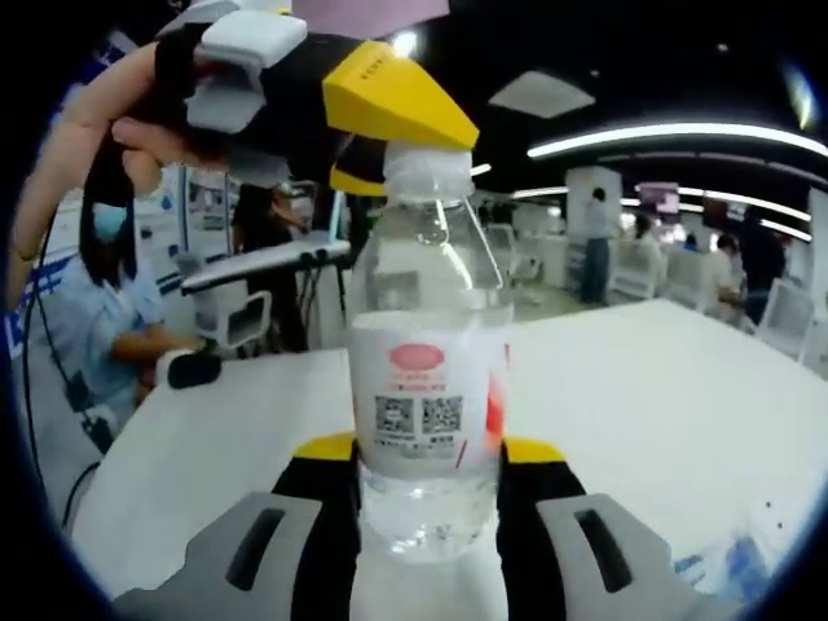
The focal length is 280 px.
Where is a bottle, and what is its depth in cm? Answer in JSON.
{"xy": [430, 300], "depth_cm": 7.4}
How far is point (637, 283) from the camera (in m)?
1.994
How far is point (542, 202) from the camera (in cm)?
459.4
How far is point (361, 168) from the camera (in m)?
0.098
